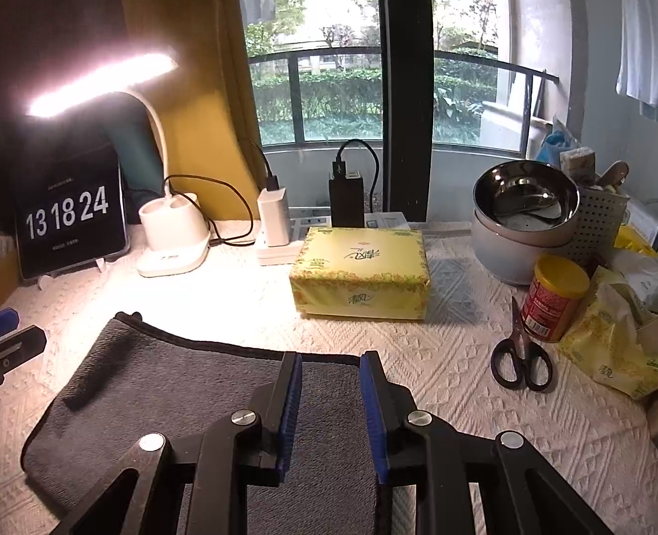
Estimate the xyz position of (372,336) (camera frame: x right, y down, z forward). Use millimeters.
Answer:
(38, 61, 263)

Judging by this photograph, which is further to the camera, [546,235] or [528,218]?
[528,218]

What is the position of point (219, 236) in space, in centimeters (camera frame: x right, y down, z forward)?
(-16.0, -4.7, 42.7)

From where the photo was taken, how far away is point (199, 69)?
272 mm

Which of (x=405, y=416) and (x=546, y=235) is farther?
(x=546, y=235)

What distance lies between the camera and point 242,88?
1.036 feet

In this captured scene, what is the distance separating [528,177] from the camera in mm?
281

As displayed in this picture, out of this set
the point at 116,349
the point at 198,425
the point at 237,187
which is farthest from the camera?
the point at 237,187

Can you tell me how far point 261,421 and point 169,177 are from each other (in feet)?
1.243

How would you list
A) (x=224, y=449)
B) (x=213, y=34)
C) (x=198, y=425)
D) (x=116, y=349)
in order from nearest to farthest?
1. (x=224, y=449)
2. (x=198, y=425)
3. (x=116, y=349)
4. (x=213, y=34)

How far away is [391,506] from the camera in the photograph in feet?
0.454

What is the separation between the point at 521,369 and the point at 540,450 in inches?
2.98

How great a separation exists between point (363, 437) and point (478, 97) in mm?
2443

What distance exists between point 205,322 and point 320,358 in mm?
130

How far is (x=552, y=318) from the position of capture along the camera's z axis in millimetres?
217

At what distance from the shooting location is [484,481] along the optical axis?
0.058 meters

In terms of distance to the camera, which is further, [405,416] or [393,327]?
[393,327]

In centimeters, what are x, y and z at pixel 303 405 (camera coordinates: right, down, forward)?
(-1.9, 9.9, 20.4)

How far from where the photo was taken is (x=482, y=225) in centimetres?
28.3

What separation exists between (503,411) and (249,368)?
8.04 inches

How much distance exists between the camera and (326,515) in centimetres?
13.5

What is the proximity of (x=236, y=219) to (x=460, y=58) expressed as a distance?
1861 millimetres

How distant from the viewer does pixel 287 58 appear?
153.7 cm
